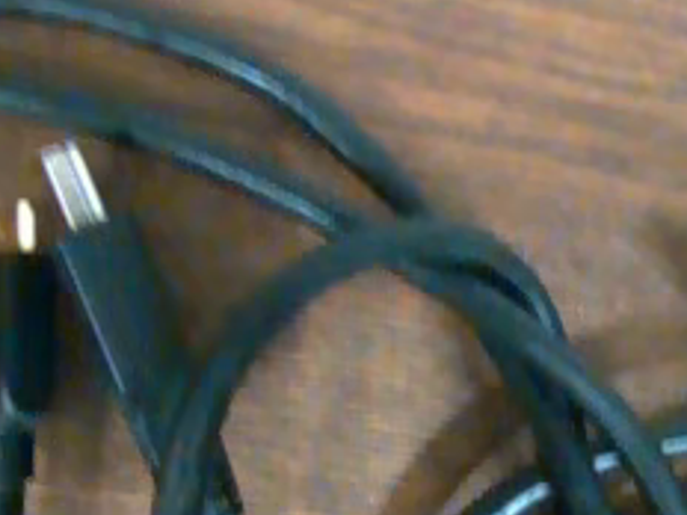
Query: Is pixel (490, 223) at less than 200 millimeters from the camera? Answer in JSON.
Result: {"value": true}
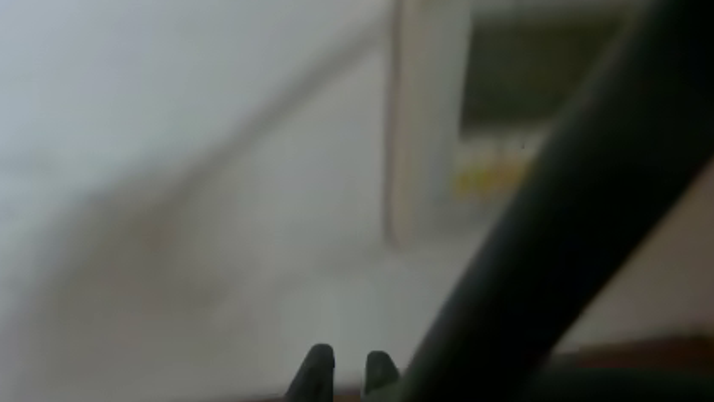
Query: Is pixel (395, 300) at less than 570 millimeters from the camera? Answer in JSON.
Result: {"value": true}
